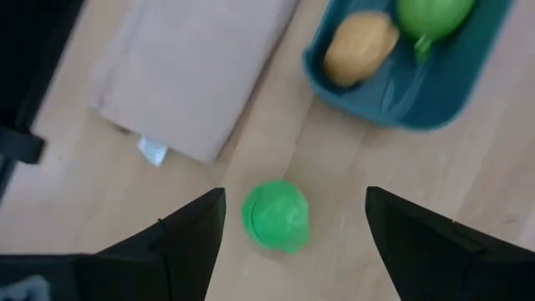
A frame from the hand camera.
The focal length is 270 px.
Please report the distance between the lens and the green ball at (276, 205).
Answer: 17.6 centimeters
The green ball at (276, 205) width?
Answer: 4.5 centimeters
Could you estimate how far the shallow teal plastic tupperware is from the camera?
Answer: 20.8 centimeters
